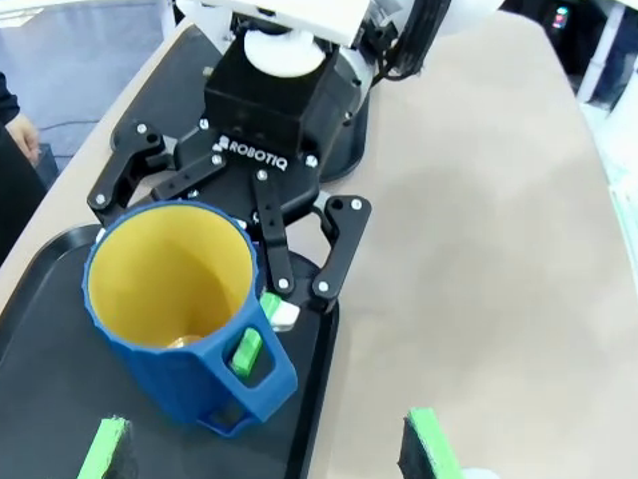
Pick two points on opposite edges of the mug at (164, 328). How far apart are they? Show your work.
Actual size ≈ 6.3 cm
Endpoints: (112, 346), (256, 297)
Size in pixels = √((256 - 112)² + (346 - 297)²) = 152 px
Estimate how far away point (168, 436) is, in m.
0.318
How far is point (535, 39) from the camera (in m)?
0.654
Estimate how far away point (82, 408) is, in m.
0.330
